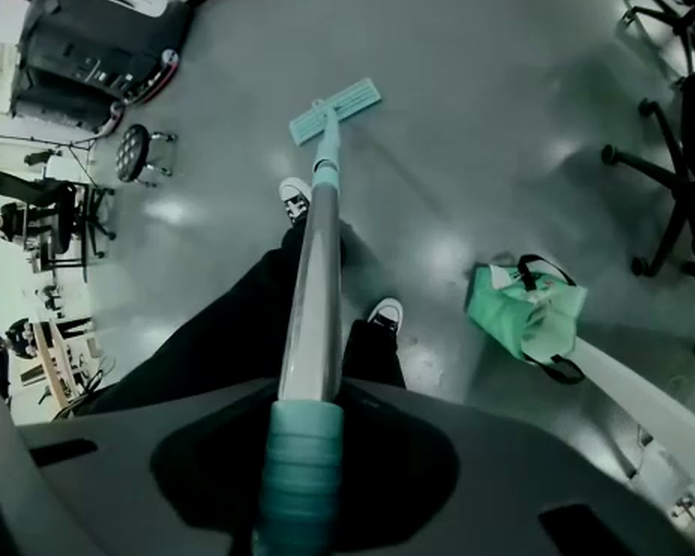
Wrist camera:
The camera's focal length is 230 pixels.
> Need depth of the soft green bag near 521,311 from the camera.
47.6cm.
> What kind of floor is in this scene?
It is a smooth, shiny grey floor in an indoor room.
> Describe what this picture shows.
Looking down, a teal-handled flat mop reaches across a grey floor past a person's legs in dark trousers and sneakers, with a green bag to the right and chairs and a stool around the edges.
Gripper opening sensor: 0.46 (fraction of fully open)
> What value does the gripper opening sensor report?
0.46 of fully open
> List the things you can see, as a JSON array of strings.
["mop", "green bag", "sneakers", "person's legs", "round black stool", "office chairs", "large black object", "floor"]
